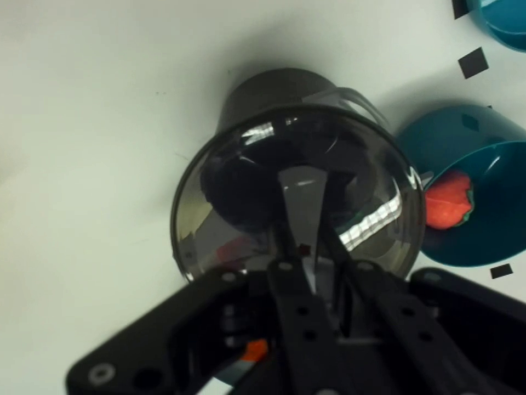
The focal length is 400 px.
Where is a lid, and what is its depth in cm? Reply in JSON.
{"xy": [307, 161], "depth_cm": 18.4}
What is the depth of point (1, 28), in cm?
29.9
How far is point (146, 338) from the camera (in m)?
0.095
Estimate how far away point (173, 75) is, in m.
0.319
